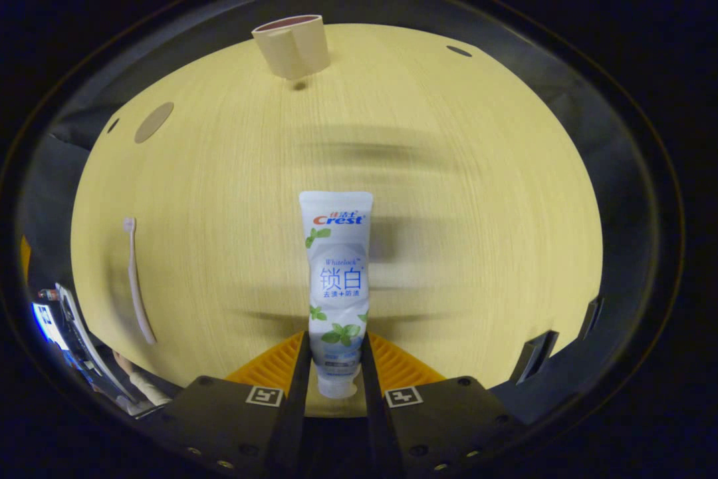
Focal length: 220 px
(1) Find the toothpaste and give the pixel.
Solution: (337, 279)
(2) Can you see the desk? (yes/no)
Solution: yes
